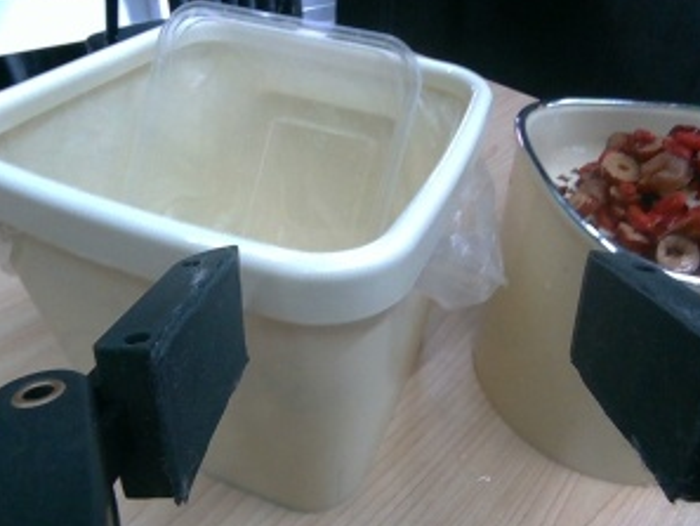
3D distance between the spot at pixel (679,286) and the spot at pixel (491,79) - 1.594m
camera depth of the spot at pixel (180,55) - 0.252m
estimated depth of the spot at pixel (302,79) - 0.257m
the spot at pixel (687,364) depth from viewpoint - 0.072m
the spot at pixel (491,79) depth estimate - 1.530m
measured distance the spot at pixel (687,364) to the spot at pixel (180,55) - 0.252m
